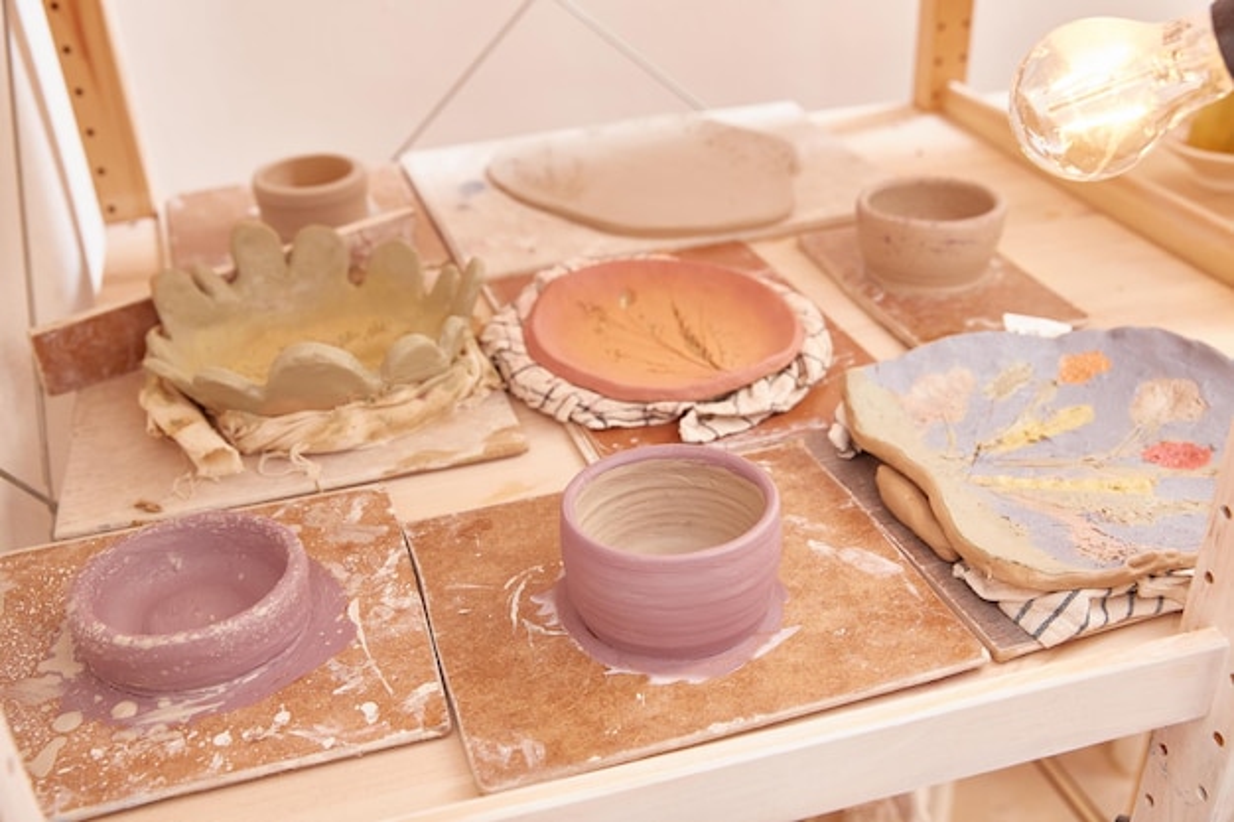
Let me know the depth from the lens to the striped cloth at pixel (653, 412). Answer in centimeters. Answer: Looks like 115.5cm.
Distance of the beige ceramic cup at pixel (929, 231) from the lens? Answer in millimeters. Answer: 1265mm or so.
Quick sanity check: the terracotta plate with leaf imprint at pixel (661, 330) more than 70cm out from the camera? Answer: yep
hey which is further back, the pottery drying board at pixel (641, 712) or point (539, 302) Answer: Point (539, 302) is the more distant one.
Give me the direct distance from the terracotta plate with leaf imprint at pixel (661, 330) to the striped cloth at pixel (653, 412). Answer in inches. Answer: Around 4.2in, point to point.
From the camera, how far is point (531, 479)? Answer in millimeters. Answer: Looks like 1121mm.
